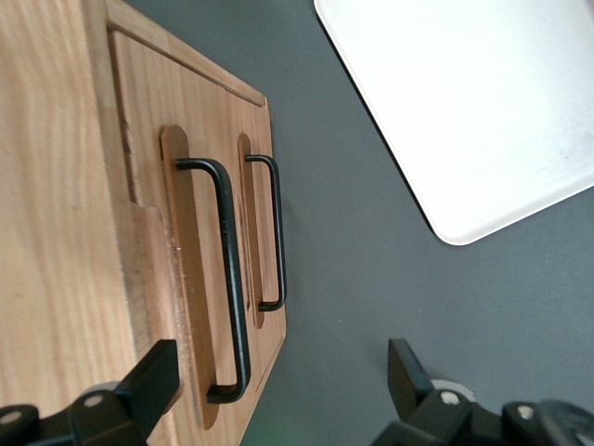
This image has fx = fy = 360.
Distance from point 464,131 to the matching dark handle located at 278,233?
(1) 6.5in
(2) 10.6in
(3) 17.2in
2

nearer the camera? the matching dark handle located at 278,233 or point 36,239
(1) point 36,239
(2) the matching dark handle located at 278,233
1

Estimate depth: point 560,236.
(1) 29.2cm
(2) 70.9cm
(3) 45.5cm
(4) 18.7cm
3

